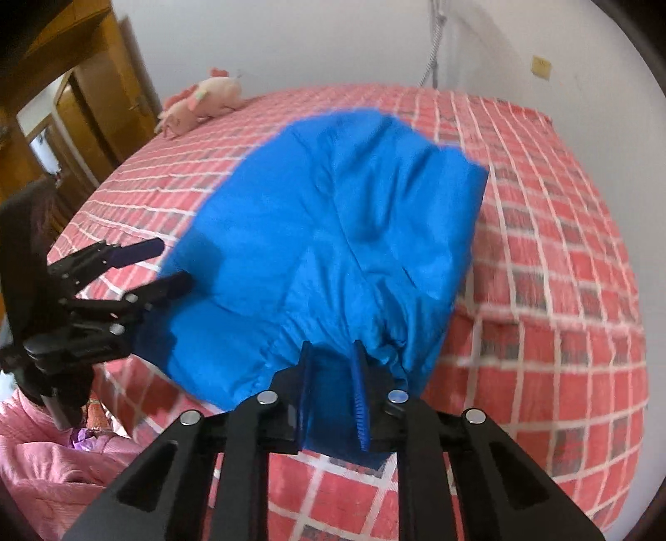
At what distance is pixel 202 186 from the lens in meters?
0.378

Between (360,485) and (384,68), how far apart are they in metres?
1.293

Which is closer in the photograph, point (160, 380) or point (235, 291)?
point (235, 291)

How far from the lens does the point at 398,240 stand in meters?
0.146

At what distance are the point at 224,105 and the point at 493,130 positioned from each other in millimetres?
792

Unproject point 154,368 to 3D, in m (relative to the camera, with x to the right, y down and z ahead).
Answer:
(-0.184, 0.087, 0.206)

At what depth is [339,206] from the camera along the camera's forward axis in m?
0.157

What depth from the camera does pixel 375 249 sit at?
0.477 feet

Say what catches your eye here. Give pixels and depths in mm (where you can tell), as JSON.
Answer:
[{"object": "wooden door", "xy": [96, 104]}, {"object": "jacket", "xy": [333, 233], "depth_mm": 150}]

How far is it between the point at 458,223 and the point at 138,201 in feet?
1.898

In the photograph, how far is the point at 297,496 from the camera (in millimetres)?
139

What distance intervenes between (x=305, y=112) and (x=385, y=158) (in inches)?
18.92

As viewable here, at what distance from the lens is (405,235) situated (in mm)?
146

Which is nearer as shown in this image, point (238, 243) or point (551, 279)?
point (238, 243)

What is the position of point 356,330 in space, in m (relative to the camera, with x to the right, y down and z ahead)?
(0.011, 0.023, 0.123)

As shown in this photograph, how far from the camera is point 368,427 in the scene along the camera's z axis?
2.61 inches

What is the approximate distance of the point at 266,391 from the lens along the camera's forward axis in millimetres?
76

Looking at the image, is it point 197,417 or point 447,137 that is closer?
point 197,417
